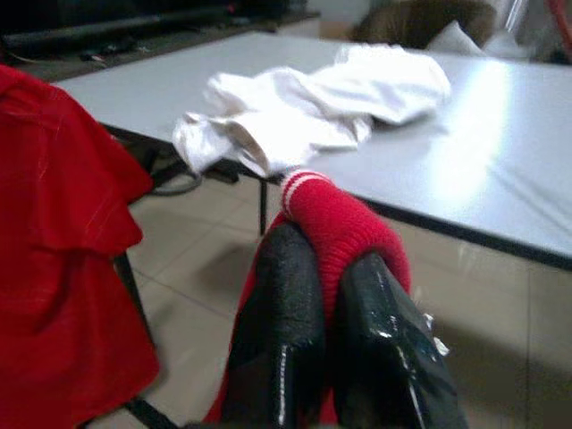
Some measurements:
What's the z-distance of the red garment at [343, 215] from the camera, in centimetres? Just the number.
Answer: 7.3
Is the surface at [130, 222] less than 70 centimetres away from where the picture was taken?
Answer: yes
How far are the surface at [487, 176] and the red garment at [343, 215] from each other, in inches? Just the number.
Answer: 12.6
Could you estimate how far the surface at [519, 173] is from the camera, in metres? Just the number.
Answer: 0.343
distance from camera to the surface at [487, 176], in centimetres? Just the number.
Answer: 33.8
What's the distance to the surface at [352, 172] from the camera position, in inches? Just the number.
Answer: 13.5
